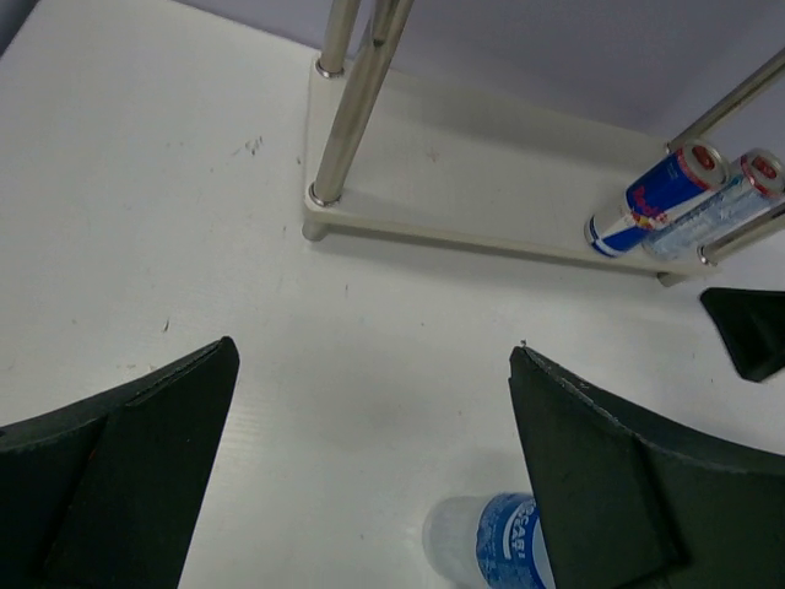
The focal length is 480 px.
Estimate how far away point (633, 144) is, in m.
0.61
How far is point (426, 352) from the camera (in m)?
0.48
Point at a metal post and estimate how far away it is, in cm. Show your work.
Pixel: (356, 117)
Edges: (344, 94), (373, 105)
Span in pixels = sqrt((373 - 344)**2 + (105 - 94)**2) = 31 px
Real span ~ 2.1 cm
Distance from the camera = focal length * real span / span in pixels = 480 * 2.1 / 31 = 32.5 cm
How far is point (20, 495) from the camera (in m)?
0.06
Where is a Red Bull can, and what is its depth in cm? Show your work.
Pixel: (658, 196)
Edges: (640, 178), (671, 220)
Span in pixels = sqrt((671 - 640)**2 + (220 - 178)**2) = 52 px
Real span ~ 4.8 cm
Distance from the camera = focal length * real span / span in pixels = 480 * 4.8 / 52 = 44.3 cm
